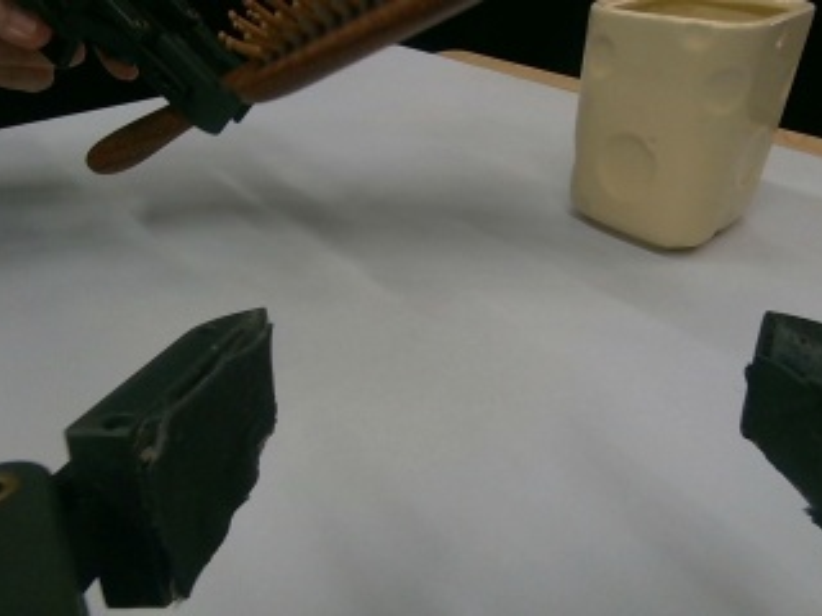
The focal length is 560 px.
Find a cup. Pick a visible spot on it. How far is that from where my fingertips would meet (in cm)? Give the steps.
Where the fingertips would meet: pixel (495, 339), depth ≈ 11.2 cm
Cup: pixel (684, 116), depth ≈ 24.4 cm
Ahead = object depth - fingertip depth = 24.4 - 11.2 = 13.2 cm
Right of the fingertips ≈ 9.4 cm
Down from the fingertips ≈ -9.0 cm
Total distance = sqrt(ahead^2 + right^2 + down^2) = sqrt(13.2^2 + 9.4^2 + (-9.0)^2) = 18.5 cm
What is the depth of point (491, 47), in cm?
157.2
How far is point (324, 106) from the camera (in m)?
0.484
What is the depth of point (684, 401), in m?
0.209
